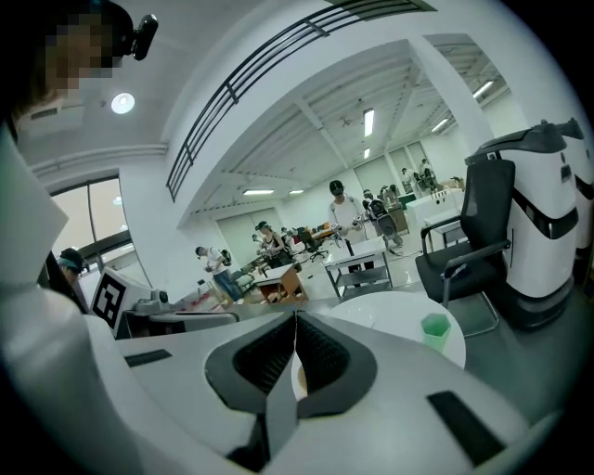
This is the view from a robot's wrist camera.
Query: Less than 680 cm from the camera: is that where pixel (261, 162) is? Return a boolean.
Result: True
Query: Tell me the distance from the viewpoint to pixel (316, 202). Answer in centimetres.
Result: 550.1 cm.
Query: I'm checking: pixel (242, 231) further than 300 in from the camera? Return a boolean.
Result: False
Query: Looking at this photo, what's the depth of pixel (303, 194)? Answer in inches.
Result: 221.3 in.
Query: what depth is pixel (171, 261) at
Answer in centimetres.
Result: Approximately 271.1 cm.
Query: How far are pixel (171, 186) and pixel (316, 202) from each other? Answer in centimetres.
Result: Around 487.1 cm, point to point.
